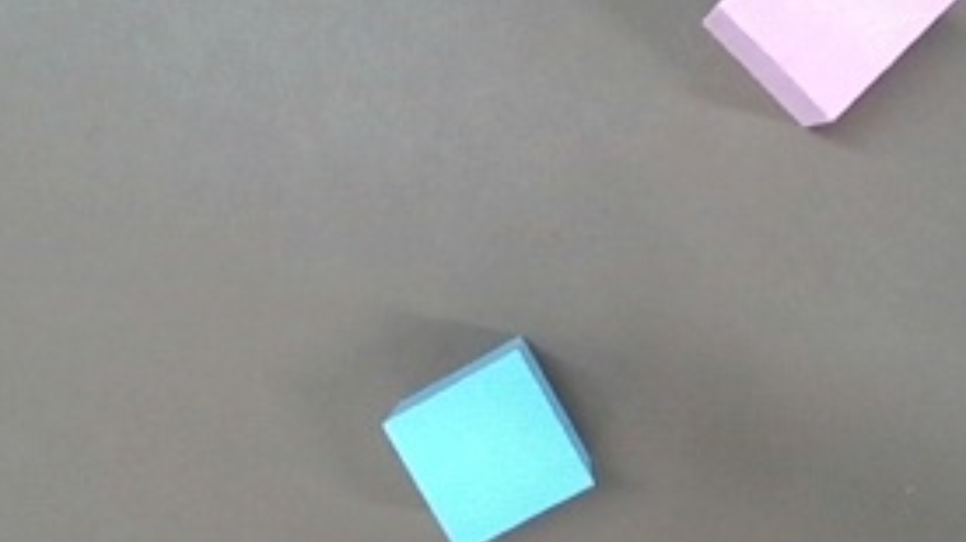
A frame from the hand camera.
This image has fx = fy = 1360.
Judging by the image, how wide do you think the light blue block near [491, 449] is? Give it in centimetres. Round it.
6 centimetres
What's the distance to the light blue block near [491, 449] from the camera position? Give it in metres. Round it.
0.52 metres
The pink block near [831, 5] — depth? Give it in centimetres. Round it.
48 centimetres
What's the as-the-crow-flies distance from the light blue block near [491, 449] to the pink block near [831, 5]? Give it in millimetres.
203 millimetres
